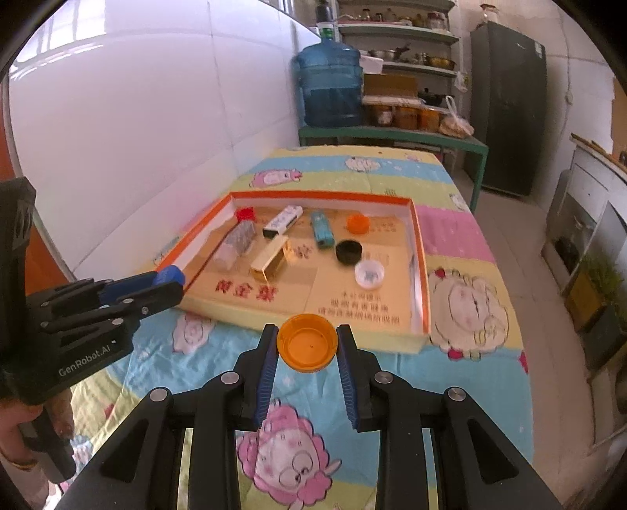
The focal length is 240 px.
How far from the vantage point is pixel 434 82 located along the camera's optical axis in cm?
143.0

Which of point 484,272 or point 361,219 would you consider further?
point 361,219

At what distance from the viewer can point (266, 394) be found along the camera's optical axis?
7.8 cm

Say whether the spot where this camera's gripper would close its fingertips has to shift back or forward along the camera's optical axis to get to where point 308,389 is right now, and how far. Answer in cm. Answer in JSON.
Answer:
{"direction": "forward", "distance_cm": 4.6}

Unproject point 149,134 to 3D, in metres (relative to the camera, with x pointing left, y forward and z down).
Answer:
(0.257, 0.284, -0.217)

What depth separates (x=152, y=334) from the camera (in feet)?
0.728

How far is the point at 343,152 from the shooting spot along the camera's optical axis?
620 mm

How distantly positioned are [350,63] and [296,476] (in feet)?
3.709

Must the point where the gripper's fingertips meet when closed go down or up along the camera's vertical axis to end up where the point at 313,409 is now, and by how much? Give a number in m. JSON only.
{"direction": "down", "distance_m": 0.071}

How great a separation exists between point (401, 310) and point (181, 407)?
205 millimetres

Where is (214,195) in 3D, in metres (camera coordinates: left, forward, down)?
(0.205, 0.480, -0.158)

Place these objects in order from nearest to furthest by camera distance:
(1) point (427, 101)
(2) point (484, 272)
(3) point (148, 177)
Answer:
(2) point (484, 272) < (3) point (148, 177) < (1) point (427, 101)

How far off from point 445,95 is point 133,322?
236.2 centimetres

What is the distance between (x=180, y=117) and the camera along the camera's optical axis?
0.333m

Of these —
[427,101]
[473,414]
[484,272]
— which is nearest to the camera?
[473,414]

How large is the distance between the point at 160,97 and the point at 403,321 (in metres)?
0.485

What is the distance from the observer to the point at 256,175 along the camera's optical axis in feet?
1.751

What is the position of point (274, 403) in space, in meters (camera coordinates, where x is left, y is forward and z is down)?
(0.027, 0.168, 0.106)

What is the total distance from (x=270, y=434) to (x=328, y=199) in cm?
31.4

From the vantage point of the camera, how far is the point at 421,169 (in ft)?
1.629

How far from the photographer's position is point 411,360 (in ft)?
0.599

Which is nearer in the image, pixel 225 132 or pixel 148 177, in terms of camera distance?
pixel 148 177

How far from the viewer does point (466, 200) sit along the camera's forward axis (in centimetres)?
142.6

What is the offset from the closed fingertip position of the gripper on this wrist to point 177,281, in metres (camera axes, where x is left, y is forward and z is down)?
(0.098, 0.031, -0.027)

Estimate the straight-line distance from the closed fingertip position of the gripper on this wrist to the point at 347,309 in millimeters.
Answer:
105

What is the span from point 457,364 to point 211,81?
63.1cm

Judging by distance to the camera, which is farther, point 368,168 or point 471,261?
point 368,168
